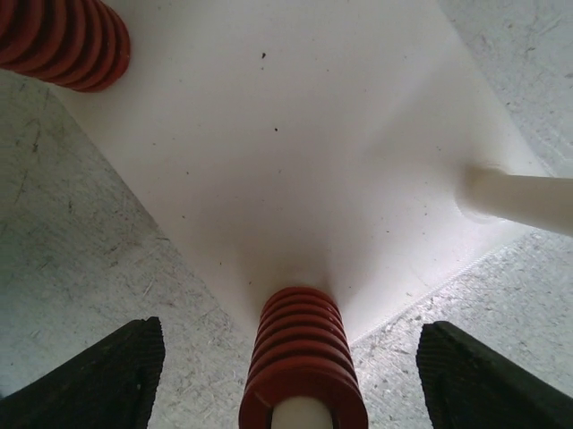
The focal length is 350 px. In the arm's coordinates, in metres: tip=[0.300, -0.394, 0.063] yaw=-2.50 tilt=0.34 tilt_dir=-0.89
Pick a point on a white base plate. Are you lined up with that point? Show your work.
White base plate: at (335, 201)
Where the gripper would land: (294, 341)
Offset right in the picture ~ 0.016 m
Offset up in the picture ~ 0.036 m
Picture right, in the arm's axes = (cos(yaw), sin(yaw)) = (cos(-2.50), sin(-2.50)) = (-0.801, -0.598)
Picture up, in the arm's axes = (-sin(yaw), cos(yaw)) = (0.598, -0.801)
Move = offset right * picture right + offset up * picture up = 0.016 * (-0.801, -0.598) + 0.036 * (0.598, -0.801) = (0.009, -0.038) m
Goal = tip + move = (0.300, -0.394) + (0.009, -0.038) = (0.309, -0.432) m
Distance to move = sqrt(0.009**2 + (-0.038)**2) = 0.039 m
Lined up (within 0.02 m)? 0.039 >= 0.02, so no
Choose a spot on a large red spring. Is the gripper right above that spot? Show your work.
Large red spring: at (70, 44)
Where the gripper would land: (294, 341)
Offset right in the picture ~ -0.059 m
Offset up in the picture ~ 0.081 m
Picture right, in the arm's axes = (cos(yaw), sin(yaw)) = (cos(-2.50), sin(-2.50)) = (-0.801, -0.598)
Picture up, in the arm's axes = (-sin(yaw), cos(yaw)) = (0.598, -0.801)
Move = offset right * picture right + offset up * picture up = -0.059 * (-0.801, -0.598) + 0.081 * (0.598, -0.801) = (0.096, -0.030) m
Goal = tip + move = (0.300, -0.394) + (0.096, -0.030) = (0.396, -0.424) m
Distance to move = sqrt(0.096**2 + (-0.030)**2) = 0.101 m
Lined up (within 0.02 m)? 0.101 >= 0.02, so no
